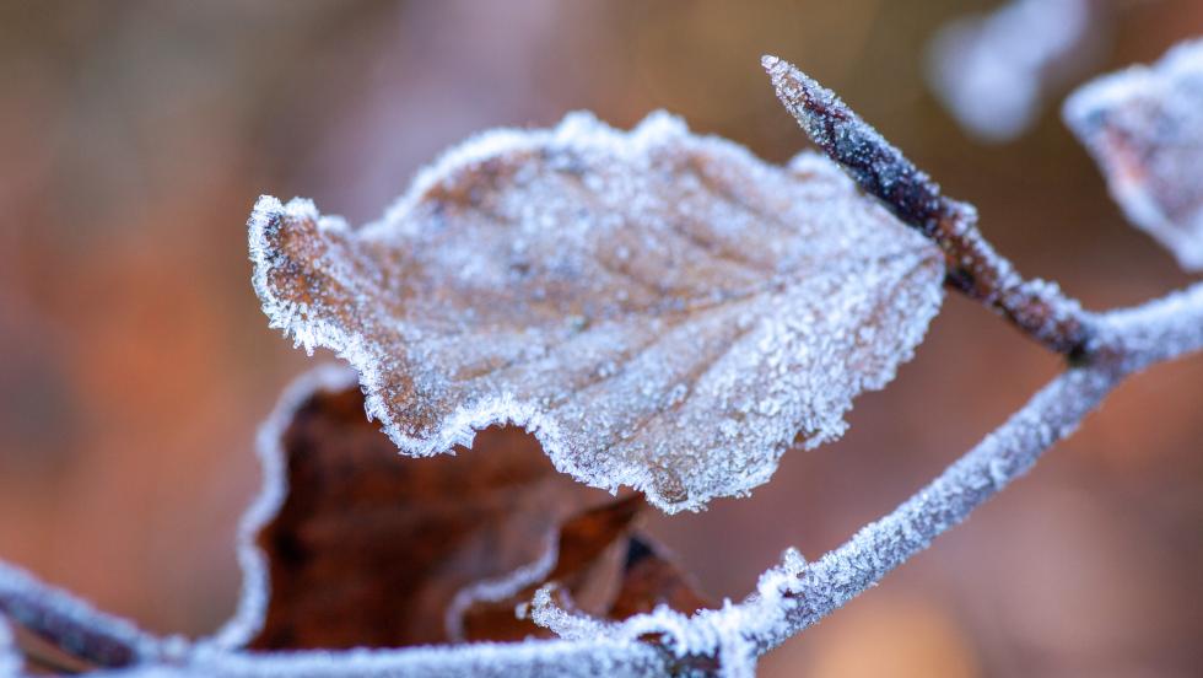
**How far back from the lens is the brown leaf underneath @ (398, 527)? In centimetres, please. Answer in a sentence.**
The brown leaf underneath @ (398, 527) lies at roughly 13.1 cm from the camera.

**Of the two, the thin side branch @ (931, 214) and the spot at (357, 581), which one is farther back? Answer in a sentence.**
Between the thin side branch @ (931, 214) and the spot at (357, 581), the object deeper in the scene is the spot at (357, 581).

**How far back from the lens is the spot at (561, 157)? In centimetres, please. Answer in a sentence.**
The spot at (561, 157) sits 10.5 cm from the camera.

